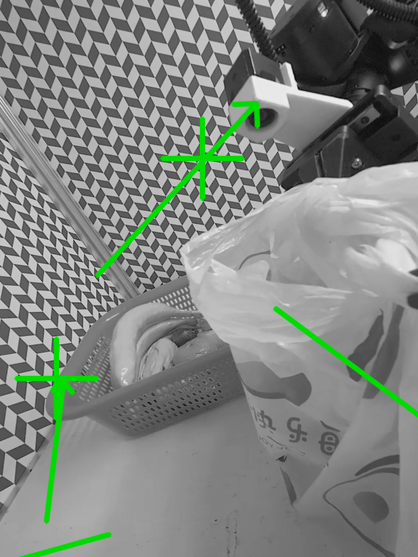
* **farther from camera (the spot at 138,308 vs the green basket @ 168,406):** the spot at 138,308
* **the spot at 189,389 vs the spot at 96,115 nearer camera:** the spot at 189,389
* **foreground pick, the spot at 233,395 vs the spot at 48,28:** the spot at 233,395
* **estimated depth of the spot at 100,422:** 37.0 cm
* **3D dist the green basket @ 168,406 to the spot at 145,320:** 15.1 cm
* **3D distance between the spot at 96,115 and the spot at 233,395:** 64.5 cm
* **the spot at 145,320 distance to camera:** 48.2 cm
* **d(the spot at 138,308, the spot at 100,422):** 17.5 cm
